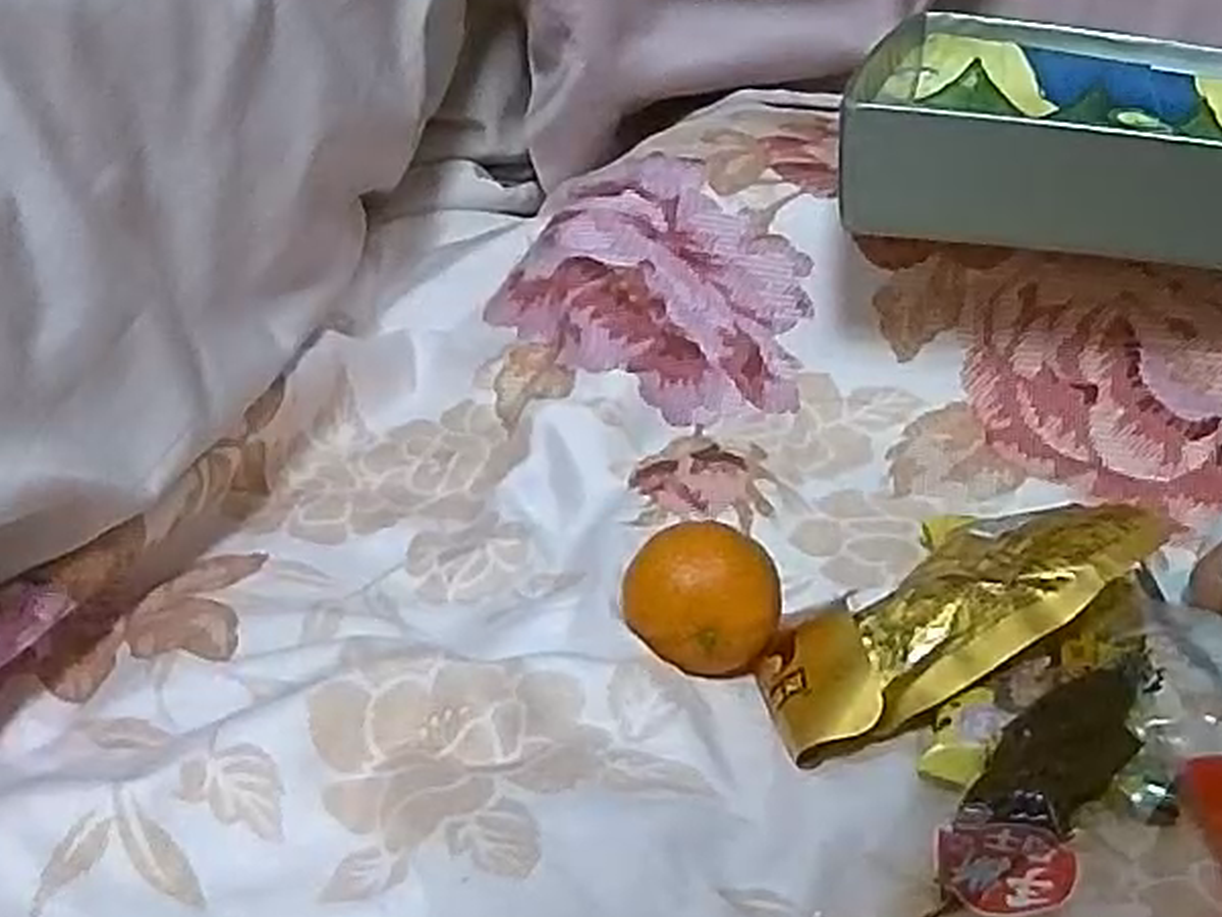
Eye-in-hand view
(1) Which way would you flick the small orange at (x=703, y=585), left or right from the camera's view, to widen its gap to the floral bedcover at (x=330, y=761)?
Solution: right
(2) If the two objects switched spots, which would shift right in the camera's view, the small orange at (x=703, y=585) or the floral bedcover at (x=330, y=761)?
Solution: the floral bedcover
